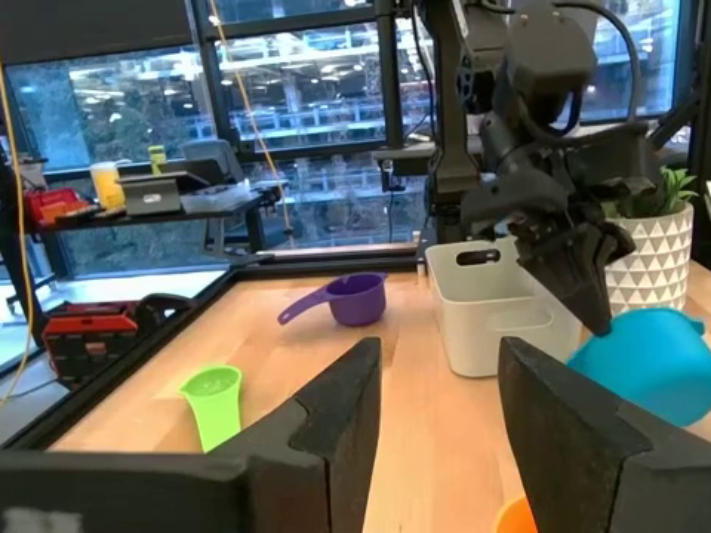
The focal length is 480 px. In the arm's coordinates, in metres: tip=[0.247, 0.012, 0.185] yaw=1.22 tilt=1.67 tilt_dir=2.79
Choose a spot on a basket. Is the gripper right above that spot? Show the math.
Basket: at (491, 304)
Where the gripper would land: below the picture
Offset right in the picture ≈ 0.068 m
Offset up in the picture ≈ 0.304 m
Picture right, in the arm's axes = (cos(yaw), sin(yaw)) = (cos(1.22), sin(1.22)) = (0.344, 0.939)
Picture up, in the arm's axes = (-sin(yaw), cos(yaw)) = (-0.939, 0.344)
Move = offset right · picture right + offset up · picture up = 0.068 · (0.344, 0.939) + 0.304 · (-0.939, 0.344) = (-0.262, 0.168) m
Goal = tip + move = (0.247, 0.012) + (-0.262, 0.168) = (-0.015, 0.180) m
Distance to move = √((-0.262)² + 0.168²) = 0.311 m
Lined up (within 0.02 m)? 0.311 ≥ 0.02, so no
